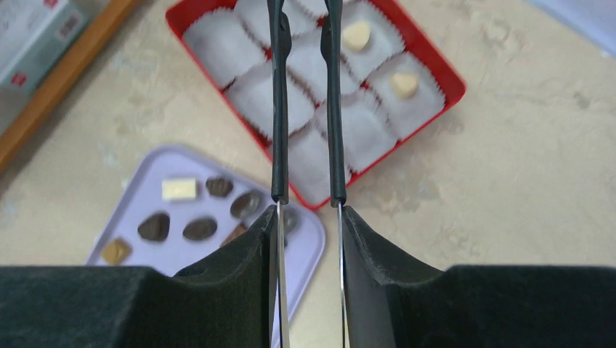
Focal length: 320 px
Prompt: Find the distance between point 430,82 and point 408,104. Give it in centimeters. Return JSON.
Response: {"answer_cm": 3.3}

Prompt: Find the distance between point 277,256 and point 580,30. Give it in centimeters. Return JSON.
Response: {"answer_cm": 48.0}

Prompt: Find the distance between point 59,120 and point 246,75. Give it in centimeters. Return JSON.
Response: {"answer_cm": 22.2}

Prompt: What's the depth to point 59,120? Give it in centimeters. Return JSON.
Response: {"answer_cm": 35.6}

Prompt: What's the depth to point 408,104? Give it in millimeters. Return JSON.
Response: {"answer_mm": 360}

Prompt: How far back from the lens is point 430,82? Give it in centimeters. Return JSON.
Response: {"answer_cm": 35.1}

